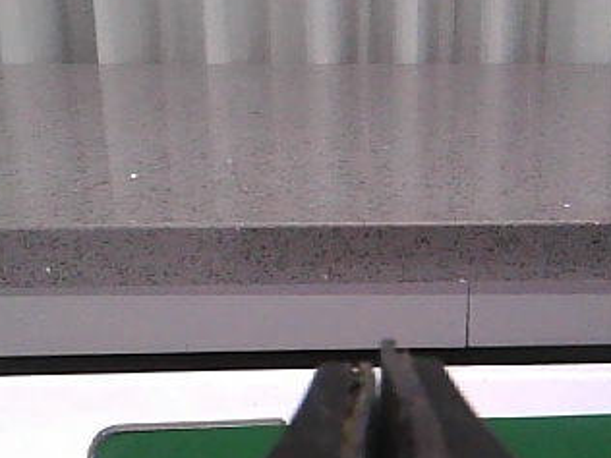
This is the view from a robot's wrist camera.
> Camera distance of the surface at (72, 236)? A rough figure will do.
58cm.
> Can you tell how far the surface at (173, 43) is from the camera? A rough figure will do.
118cm.
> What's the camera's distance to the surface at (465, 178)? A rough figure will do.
66cm.
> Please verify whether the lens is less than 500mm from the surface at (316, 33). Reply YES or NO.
NO.
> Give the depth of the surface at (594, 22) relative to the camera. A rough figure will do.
112cm.
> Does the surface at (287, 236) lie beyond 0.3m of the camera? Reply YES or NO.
YES.
